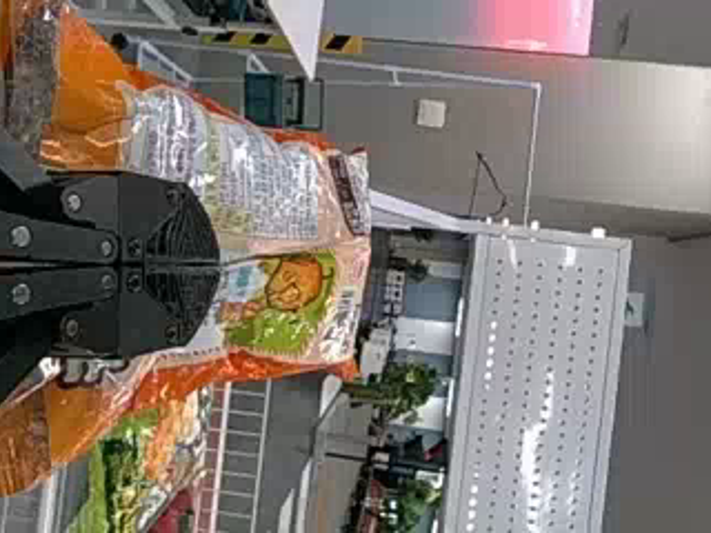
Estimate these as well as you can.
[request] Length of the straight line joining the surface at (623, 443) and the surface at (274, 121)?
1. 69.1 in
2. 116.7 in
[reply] 2
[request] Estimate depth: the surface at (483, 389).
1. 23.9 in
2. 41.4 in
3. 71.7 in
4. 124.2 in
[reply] 1
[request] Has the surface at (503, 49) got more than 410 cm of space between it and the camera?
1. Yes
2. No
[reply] 2
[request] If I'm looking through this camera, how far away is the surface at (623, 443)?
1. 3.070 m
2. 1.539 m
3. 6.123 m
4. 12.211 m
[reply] 1
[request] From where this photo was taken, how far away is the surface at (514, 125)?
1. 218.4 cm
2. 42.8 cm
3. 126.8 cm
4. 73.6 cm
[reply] 1
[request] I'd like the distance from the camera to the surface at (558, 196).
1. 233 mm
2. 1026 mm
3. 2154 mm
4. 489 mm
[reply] 3
